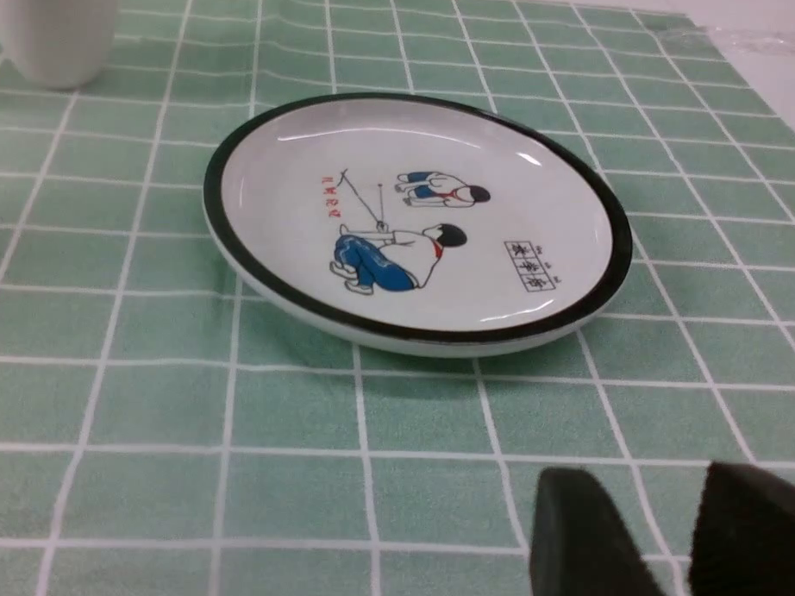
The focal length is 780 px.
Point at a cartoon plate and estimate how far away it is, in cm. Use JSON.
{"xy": [412, 221], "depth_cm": 37.3}
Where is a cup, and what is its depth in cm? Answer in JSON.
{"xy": [52, 28], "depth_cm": 39.7}
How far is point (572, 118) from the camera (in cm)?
47.8
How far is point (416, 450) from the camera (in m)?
0.280
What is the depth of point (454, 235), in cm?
36.8
